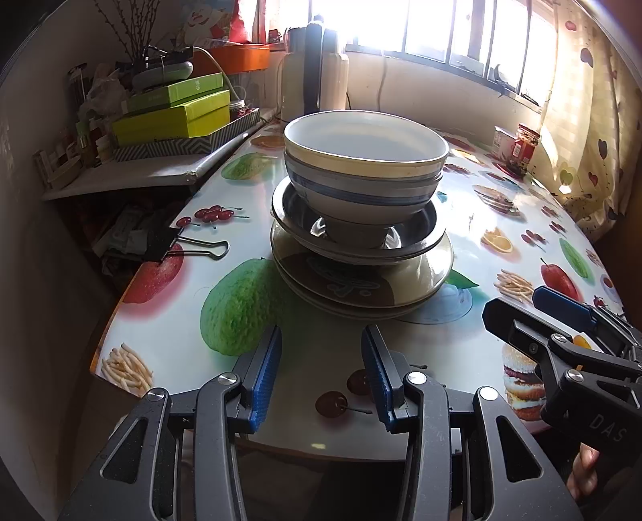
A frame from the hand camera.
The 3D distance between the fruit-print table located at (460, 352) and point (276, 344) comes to 13.9 cm.
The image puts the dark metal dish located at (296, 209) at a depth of 18.4 cm.
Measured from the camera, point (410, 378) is 7.5 cm away.
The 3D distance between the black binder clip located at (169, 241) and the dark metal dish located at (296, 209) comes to 14.7 cm.
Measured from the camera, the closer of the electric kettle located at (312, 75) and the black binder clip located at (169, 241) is the black binder clip.
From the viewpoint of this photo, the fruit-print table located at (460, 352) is 15.7 cm away.
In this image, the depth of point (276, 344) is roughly 10.7 cm.
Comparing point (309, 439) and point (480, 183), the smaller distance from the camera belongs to point (309, 439).
